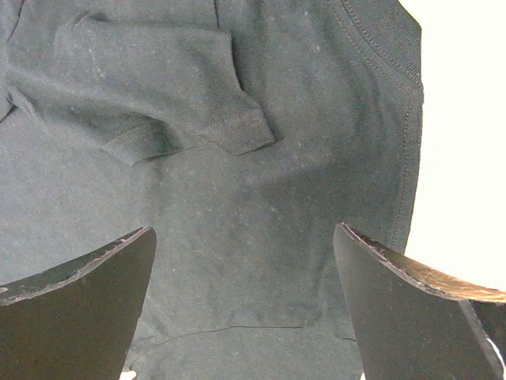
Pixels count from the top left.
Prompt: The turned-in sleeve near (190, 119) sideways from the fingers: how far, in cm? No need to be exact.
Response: left by 4 centimeters

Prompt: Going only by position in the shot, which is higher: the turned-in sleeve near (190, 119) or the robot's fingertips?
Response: the turned-in sleeve near (190, 119)

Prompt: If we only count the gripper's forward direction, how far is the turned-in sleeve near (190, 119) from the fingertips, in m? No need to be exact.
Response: ~0.09 meters

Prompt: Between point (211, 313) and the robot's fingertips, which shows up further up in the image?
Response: the robot's fingertips

